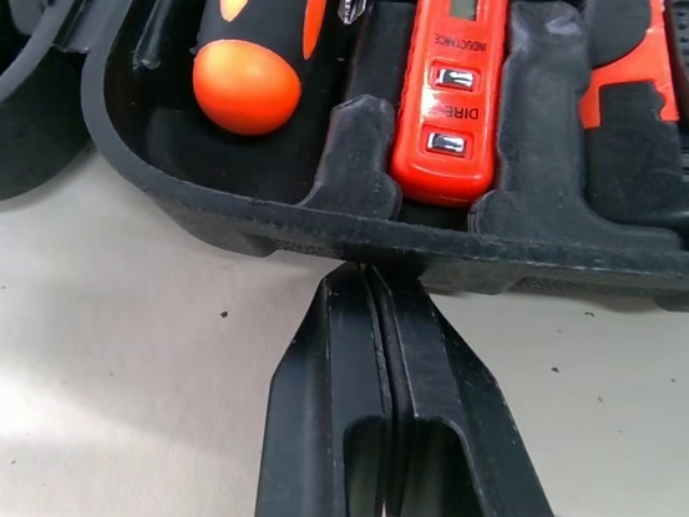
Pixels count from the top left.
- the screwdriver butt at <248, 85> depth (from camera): 92 mm.
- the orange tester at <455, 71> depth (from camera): 92 mm.
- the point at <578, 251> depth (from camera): 73 mm.
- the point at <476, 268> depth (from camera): 76 mm.
